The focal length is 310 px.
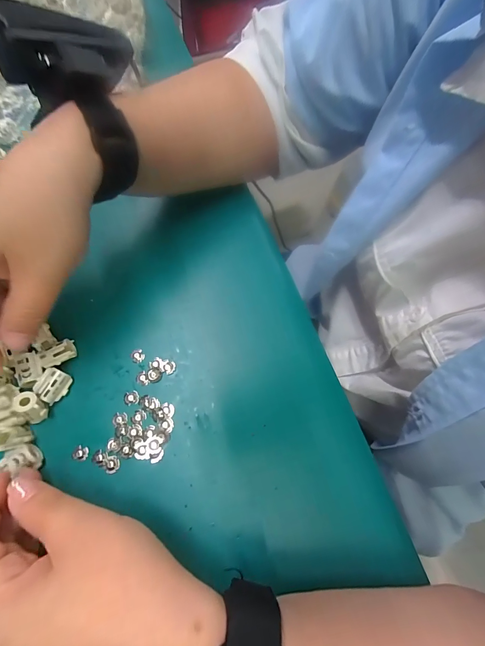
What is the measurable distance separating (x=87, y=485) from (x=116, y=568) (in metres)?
0.077

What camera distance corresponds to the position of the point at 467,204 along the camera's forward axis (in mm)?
173

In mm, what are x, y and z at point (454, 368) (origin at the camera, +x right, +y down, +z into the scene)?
(124, 27, 183)

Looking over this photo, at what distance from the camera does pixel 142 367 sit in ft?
0.756

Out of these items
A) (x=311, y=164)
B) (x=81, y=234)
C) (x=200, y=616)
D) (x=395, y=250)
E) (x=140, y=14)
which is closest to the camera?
(x=200, y=616)

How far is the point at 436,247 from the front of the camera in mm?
189

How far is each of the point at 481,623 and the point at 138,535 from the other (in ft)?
0.572

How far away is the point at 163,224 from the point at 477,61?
23.6cm

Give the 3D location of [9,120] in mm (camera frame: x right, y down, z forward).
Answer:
(-222, -192, 297)

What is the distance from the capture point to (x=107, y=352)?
0.236 metres

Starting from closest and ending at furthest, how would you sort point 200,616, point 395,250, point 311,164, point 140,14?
point 200,616 → point 395,250 → point 311,164 → point 140,14

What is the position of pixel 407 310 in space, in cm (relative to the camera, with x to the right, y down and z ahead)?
(11.6, -0.9, 21.8)

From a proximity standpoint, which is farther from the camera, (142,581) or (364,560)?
(364,560)

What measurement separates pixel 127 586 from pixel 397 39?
0.324m

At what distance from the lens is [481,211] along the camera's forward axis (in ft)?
0.548

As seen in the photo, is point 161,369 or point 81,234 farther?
point 161,369

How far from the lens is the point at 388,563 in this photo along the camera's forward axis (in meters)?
0.189

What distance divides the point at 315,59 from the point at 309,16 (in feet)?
0.106

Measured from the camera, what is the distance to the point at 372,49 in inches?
8.01

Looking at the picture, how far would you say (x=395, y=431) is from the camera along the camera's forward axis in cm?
29.1

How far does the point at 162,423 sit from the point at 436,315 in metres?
0.193

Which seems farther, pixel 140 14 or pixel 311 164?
pixel 140 14

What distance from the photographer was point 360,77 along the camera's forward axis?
216 mm
